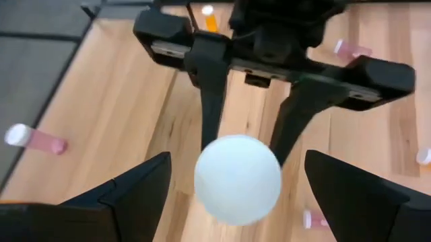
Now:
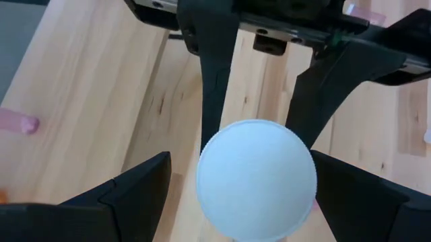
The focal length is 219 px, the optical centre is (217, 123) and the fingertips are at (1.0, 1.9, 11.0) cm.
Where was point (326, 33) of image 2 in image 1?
[297, 72]
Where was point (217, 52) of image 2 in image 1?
[213, 87]
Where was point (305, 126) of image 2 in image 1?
[281, 141]
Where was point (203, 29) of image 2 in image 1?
[203, 70]
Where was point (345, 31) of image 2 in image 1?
[312, 70]
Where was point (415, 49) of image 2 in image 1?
[365, 83]
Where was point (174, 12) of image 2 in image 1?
[182, 58]
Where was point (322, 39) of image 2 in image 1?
[295, 76]
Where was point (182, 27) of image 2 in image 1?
[188, 69]
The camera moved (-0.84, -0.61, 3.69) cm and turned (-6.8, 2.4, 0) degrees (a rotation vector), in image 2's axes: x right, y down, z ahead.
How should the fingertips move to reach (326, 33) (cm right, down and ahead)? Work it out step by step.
Same point in image 1: (297, 72)
Lens distortion: small
With the camera's turn undone = (297, 72) rotated by (6.8, -2.4, 0) degrees = (289, 45)
Shift in x = 289 − 326 = -37 px
Pixels from centre = 289 − 217 = 72 px
Depth = (focal length × move right − pixels from centre × move ahead) / shift = (219 × (-0.84) − 72 × 3.69) / (-37) = (-183.96 − 265.68) / (-37) = -449.64 / (-37) = 12.2 cm
Right of the camera = (x − centre x) × depth / focal length = (326 − 217) × 12.2 / 219 = 6.1 cm
Down from the camera = (y − centre y) × depth / focal length = (33 − 123) × 12.2 / 219 = -5.0 cm
Offset = (right, down, depth) − fingertips = (6.1, -5.0, 12.2) − (1.0, 1.9, 11.0) = (5.1, -6.9, 1.2) cm
Between the fingers? no
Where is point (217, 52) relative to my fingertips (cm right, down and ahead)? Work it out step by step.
Same point in image 1: (213, 87)
Lens distortion: small, but the shift is too small to rely on once the turn is undone
Estimated depth ≈ 10.4 cm
Right of the camera = (x − centre x) × depth / focal length = (217 − 217) × 10.4 / 219 = 0.0 cm
Down from the camera = (y − centre y) × depth / focal length = (52 − 123) × 10.4 / 219 = -3.4 cm
Offset = (right, down, depth) − fingertips = (0.0, -3.4, 10.4) − (1.0, 1.9, 11.0) = (-1.0, -5.3, -0.6) cm
Between the fingers? no
